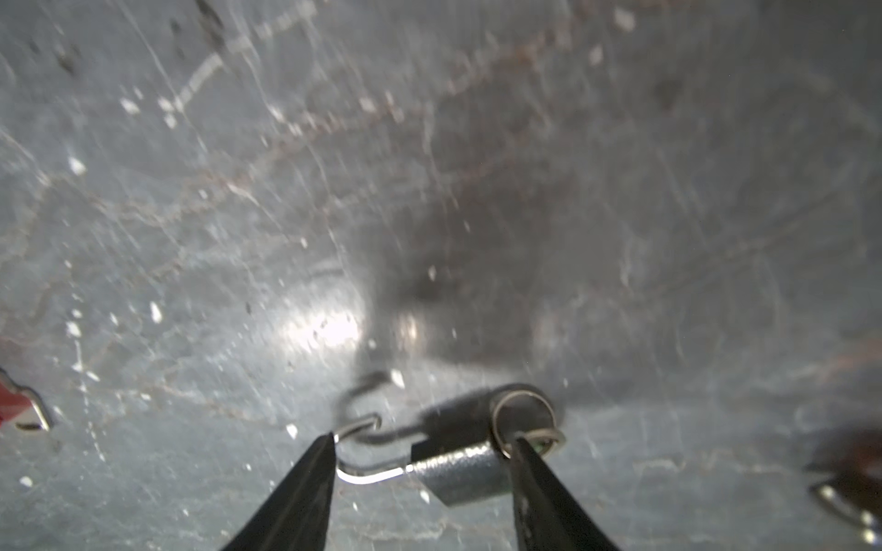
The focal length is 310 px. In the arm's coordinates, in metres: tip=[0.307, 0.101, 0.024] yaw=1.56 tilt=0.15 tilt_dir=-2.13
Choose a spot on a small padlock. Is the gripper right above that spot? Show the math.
Small padlock: at (459, 470)
Going straight down, the gripper lands at: (424, 409)
Offset right in the picture ≈ 0.013 m
Offset up in the picture ≈ -0.019 m
Picture right, in the arm's axes = (cos(yaw), sin(yaw)) = (cos(1.56), sin(1.56)) = (0.011, 1.000)
Picture up, in the arm's axes = (-sin(yaw), cos(yaw)) = (-1.000, 0.011)
Move = offset right × picture right + offset up × picture up = 0.013 × (0.011, 1.000) + (-0.019) × (-1.000, 0.011) = (0.019, 0.013) m
Goal = tip + move = (0.307, 0.101) + (0.019, 0.013) = (0.326, 0.114) m
Distance to move = √(0.019² + 0.013²) = 0.023 m
Lined up (within 0.02 m)? 0.023 ≥ 0.02, so no
